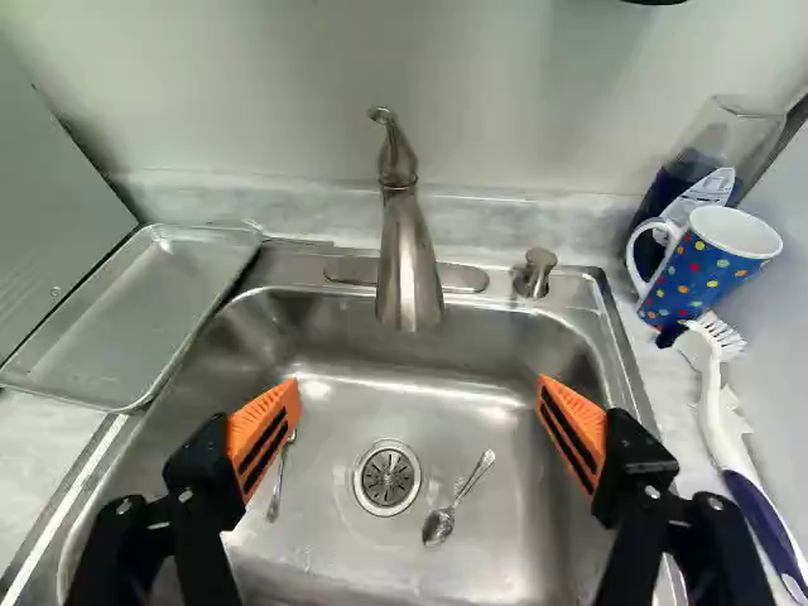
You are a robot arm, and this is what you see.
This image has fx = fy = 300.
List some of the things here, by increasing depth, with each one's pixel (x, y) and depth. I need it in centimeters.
1. metal faucet: [409, 298], 20.8 cm
2. blue polka dot mug: [720, 248], 30.1 cm
3. blue dish soap bottle: [727, 144], 31.8 cm
4. metal baking tray: [111, 345], 40.7 cm
5. metal spoon: [438, 525], 45.8 cm
6. metal sink drain: [386, 479], 50.3 cm
7. stainless steel sink: [390, 423], 55.1 cm

